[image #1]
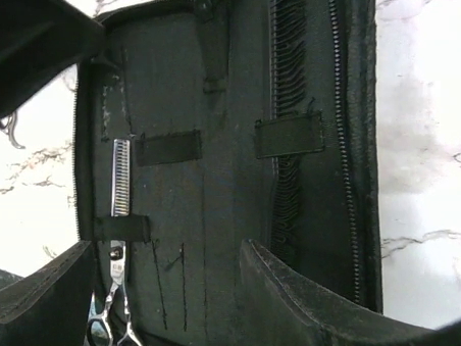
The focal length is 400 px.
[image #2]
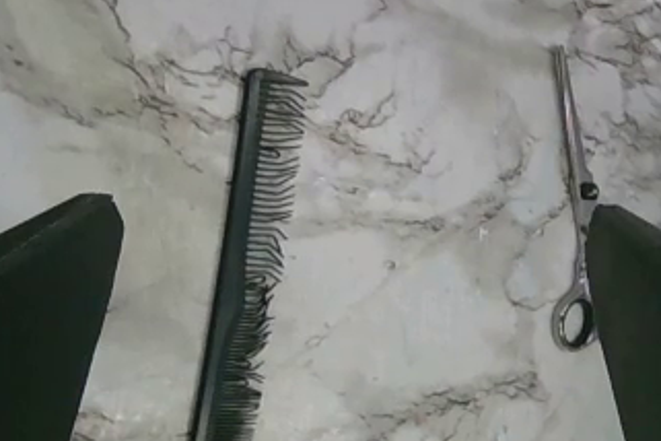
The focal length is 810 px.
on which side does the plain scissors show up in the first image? Left.
